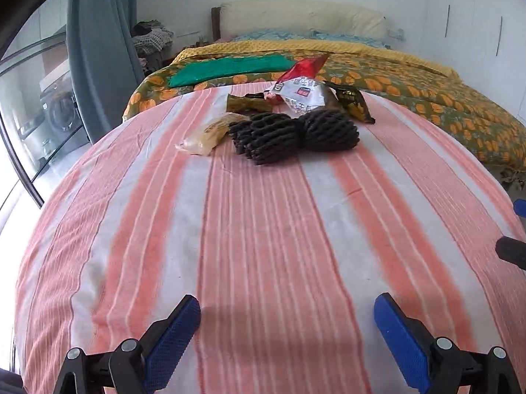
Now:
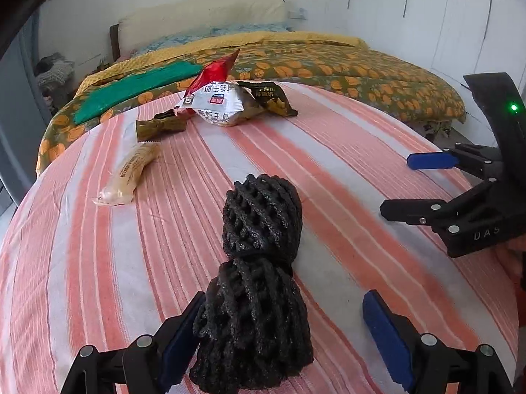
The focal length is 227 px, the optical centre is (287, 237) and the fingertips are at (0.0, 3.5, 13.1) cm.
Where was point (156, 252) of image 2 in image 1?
[217, 195]
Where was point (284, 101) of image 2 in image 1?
[363, 107]
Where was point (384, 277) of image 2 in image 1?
[407, 271]
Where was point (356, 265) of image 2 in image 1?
[385, 253]
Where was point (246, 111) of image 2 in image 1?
[328, 108]
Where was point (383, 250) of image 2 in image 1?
[415, 248]
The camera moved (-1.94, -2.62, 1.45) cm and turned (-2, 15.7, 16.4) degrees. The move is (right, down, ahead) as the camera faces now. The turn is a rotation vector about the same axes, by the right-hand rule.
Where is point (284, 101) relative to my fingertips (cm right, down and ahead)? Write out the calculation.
In image 1: (363, 107)
Lens distortion: too large to triangulate
Depth by eye ≈ 24.0 cm
Right of the camera ≈ -0.3 cm
Down from the camera ≈ -16.5 cm
From the fingertips = (right, down, depth) - fingertips = (-0.3, -16.5, 24.0) - (0.0, 3.5, 13.1) = (-0.3, -20.0, 10.9) cm
Would closing now pinch that exact spot? no
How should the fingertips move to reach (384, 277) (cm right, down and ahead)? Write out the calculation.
In image 1: (407, 271)
Lens distortion: too large to triangulate
Depth by eye ≈ 13.6 cm
Right of the camera ≈ 6.3 cm
Down from the camera ≈ 2.6 cm
From the fingertips = (right, down, depth) - fingertips = (6.3, 2.6, 13.6) - (0.0, 3.5, 13.1) = (6.3, -0.9, 0.5) cm
Would closing now pinch that exact spot? no
